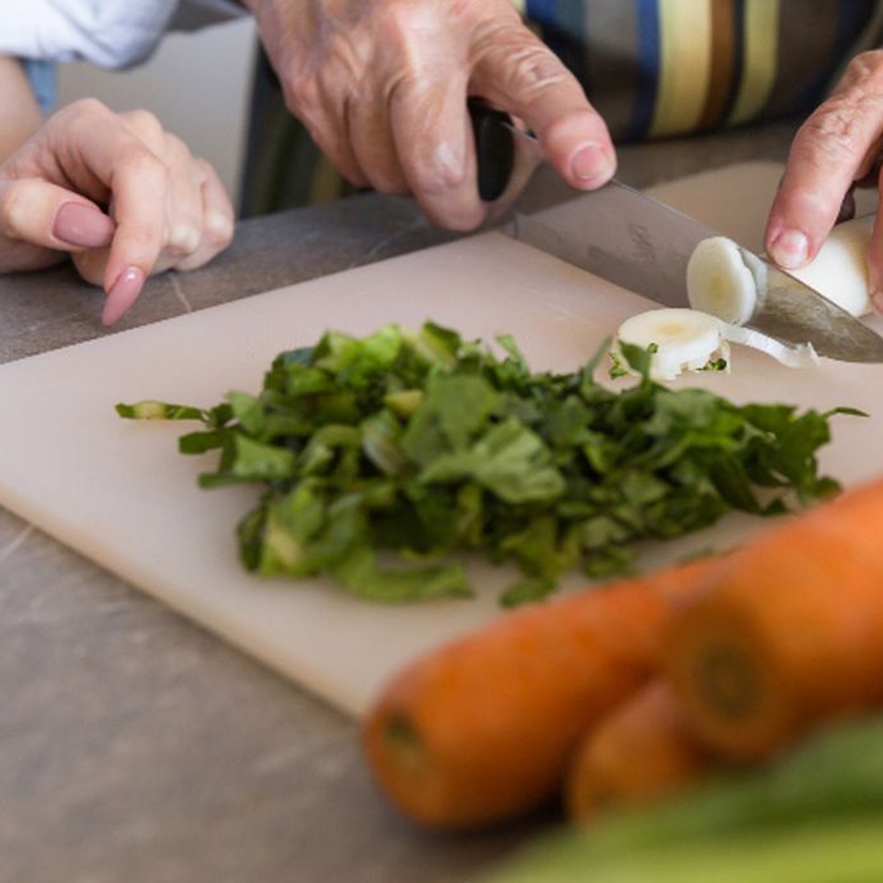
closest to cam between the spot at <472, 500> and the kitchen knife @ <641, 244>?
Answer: the spot at <472, 500>
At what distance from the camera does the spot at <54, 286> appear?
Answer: about 89.9 centimeters
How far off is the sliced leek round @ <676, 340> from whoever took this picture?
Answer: about 80.0 centimeters
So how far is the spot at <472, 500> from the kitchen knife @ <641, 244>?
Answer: about 22.2 centimeters
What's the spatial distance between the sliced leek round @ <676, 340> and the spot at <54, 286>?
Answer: about 24.7 centimeters
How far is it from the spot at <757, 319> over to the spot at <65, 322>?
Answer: about 24.4 centimeters
